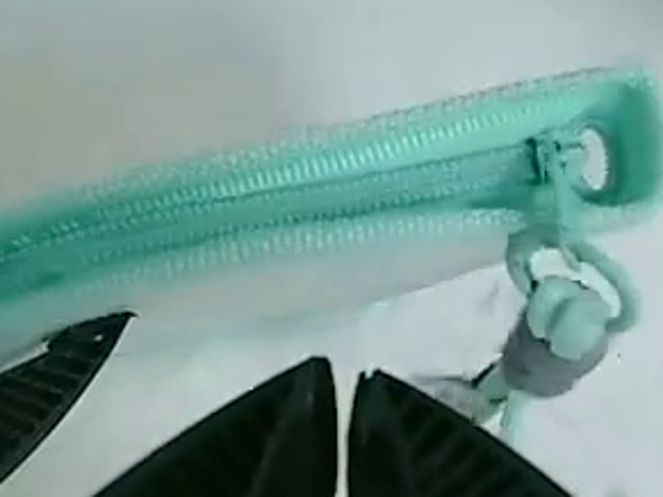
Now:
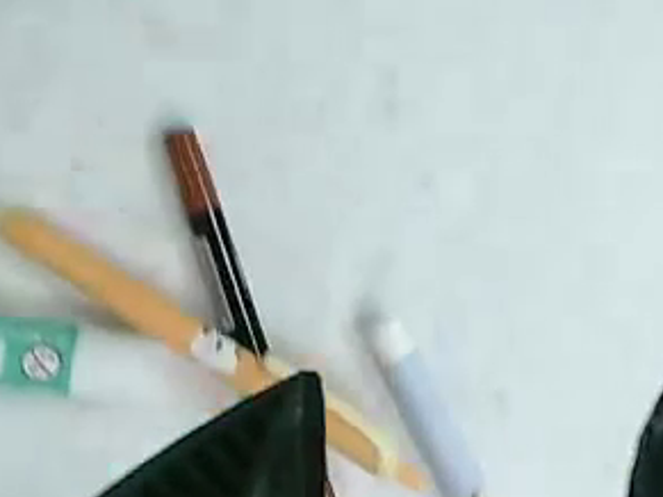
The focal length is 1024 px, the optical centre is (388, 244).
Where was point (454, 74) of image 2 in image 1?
out of view
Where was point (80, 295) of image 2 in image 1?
out of view
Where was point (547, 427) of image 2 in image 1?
out of view
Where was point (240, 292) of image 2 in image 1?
out of view
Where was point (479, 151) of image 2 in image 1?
out of view
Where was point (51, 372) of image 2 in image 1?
out of view
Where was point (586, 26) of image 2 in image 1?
out of view
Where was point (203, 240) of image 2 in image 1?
out of view
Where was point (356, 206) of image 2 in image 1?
out of view
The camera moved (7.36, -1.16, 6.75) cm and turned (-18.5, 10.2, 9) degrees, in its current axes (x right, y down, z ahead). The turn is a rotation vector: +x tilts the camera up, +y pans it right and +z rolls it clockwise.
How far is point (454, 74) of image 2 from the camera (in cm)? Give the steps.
Match in image 1: out of view, so can't triangulate
Estimated depth ≈ 33.8 cm
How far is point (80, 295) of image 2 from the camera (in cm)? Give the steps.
Match in image 1: out of view, so can't triangulate
Estimated depth ≈ 29.8 cm
